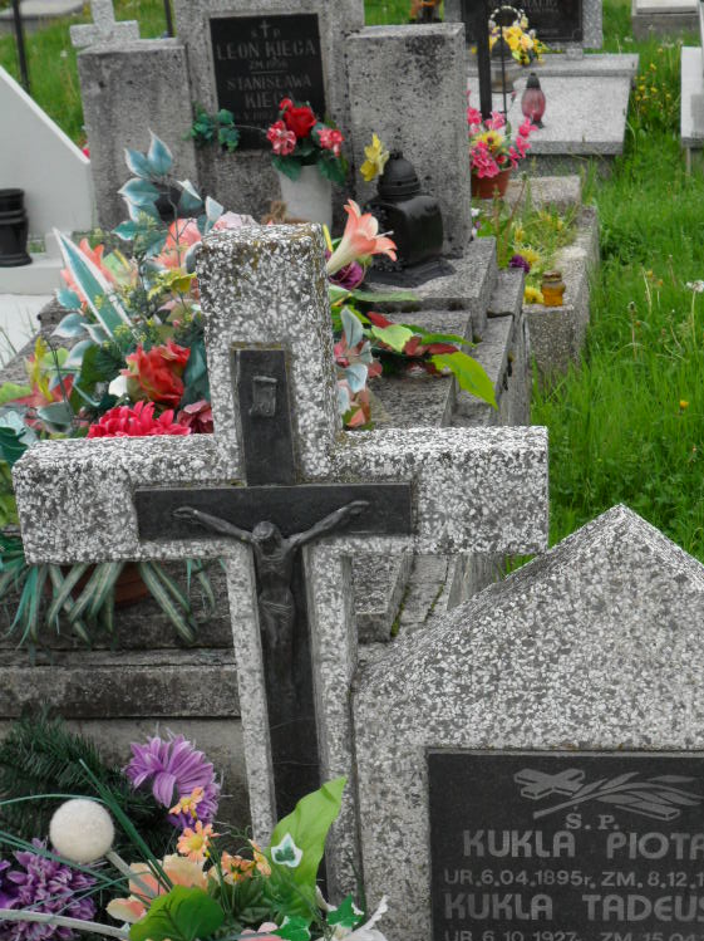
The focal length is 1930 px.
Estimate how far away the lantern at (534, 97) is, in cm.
741.0
